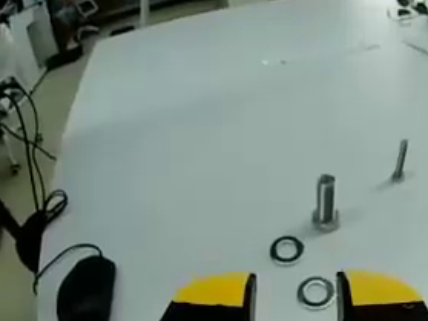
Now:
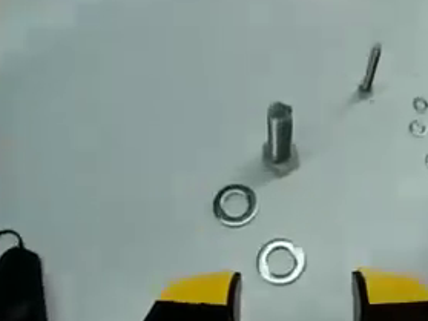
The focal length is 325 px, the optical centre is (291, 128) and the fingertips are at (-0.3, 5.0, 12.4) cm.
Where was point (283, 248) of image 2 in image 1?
[320, 285]
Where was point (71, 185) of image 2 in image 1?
[153, 220]
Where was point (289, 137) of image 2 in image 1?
[331, 199]
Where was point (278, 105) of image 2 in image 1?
[324, 176]
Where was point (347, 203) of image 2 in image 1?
[374, 256]
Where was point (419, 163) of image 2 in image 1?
out of view
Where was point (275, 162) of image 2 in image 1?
[321, 222]
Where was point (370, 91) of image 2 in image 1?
[401, 176]
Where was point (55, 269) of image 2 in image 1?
[127, 278]
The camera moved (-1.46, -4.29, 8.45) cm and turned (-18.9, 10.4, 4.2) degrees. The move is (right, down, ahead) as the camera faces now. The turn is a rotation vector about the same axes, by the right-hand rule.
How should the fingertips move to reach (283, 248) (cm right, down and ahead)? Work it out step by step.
Same point in image 1: (320, 285)
Lens distortion: too large to triangulate
Estimated depth ≈ 23.6 cm
Right of the camera ≈ -0.6 cm
Down from the camera ≈ 9.2 cm
From the fingertips = (right, down, depth) − fingertips = (-0.6, 9.2, 23.6) − (-0.3, 5.0, 12.4) = (-0.3, 4.2, 11.2) cm
Between the fingers? no
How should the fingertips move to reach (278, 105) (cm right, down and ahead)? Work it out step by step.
Same point in image 1: (324, 176)
Lens distortion: small
With the camera's turn undone = (324, 176) rotated by (18.9, -10.4, -4.2) degrees = (264, 67)
Disparity in y = 67 − 105 = -38 px
Pixels from centre = 67 − 128 = -61 px
Depth = (focal length × move down − pixels from centre × move ahead) / disparity = (325 × (-4.29) − (-61) × 8.45) / (-38) = (-1394.25 − (-515.45)) / (-38) = -878.8 / (-38) = 23.1 cm
Right of the camera = (x − centre x) × depth / focal length = (278 − 291) × 23.1 / 325 = -0.9 cm
Down from the camera = (y − centre y) × depth / focal length = (105 − 128) × 23.1 / 325 = -1.6 cm
From the fingertips = (right, down, depth) − fingertips = (-0.9, -1.6, 23.1) − (-0.3, 5.0, 12.4) = (-0.6, -6.6, 10.7) cm
Between the fingers? no
